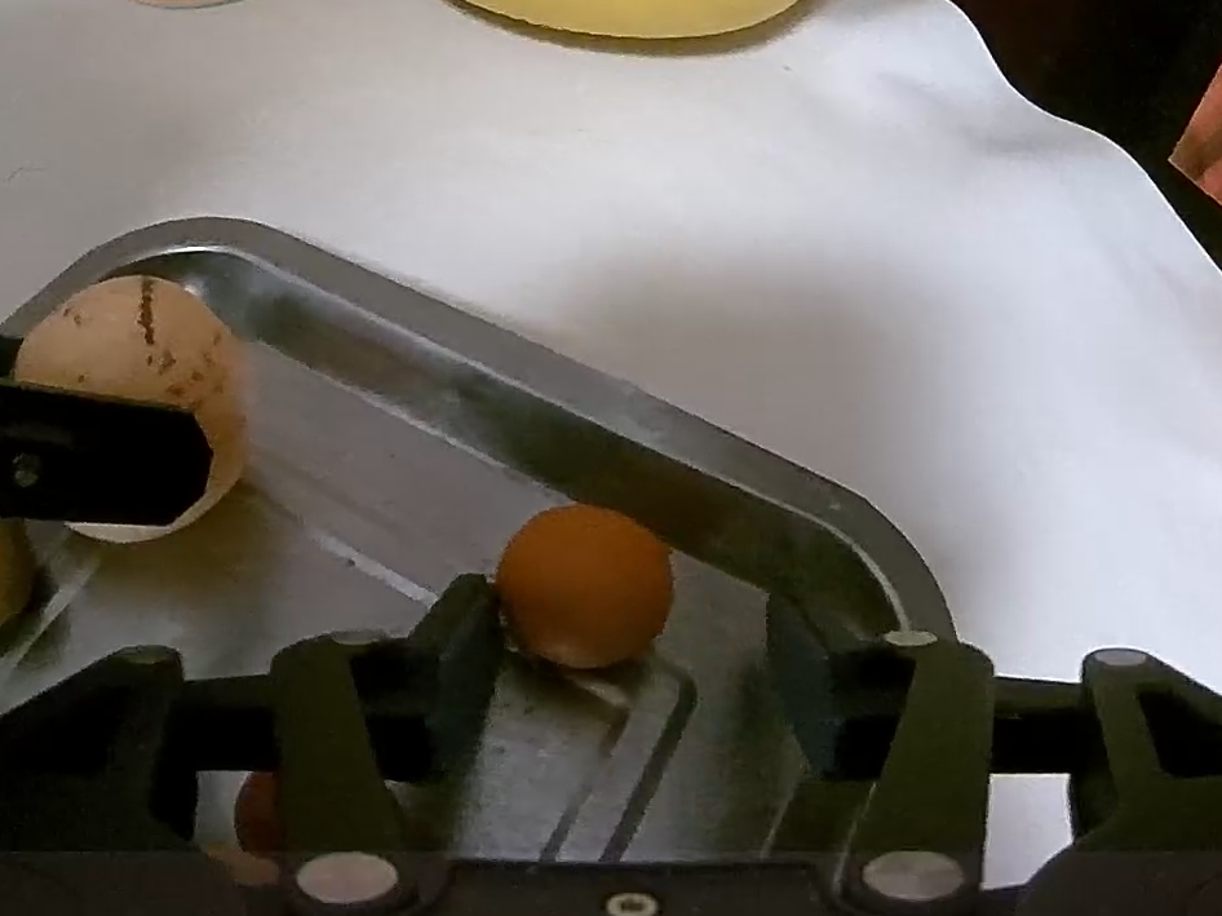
[request] Tell me: the metal tray at (416, 430) or the small orange at (581, 575), which is nearer the camera?
[reply] the small orange
[request] Grasp planning: width of the small orange at (581, 575)?
[reply] 2.9 cm
